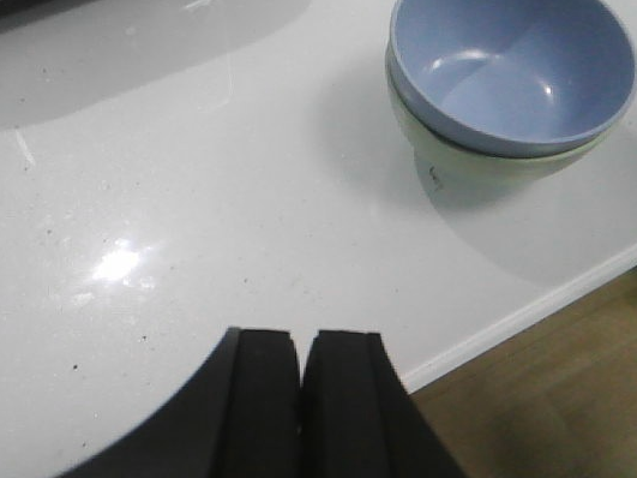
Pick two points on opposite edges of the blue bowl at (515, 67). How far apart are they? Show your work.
True size ~ 13.1 cm
Edge pixels: (389, 67), (636, 67)
Apparent size = 636 - 389 = 247 px
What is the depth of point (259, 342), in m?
0.108
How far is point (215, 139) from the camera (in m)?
0.382
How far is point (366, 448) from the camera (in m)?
0.080
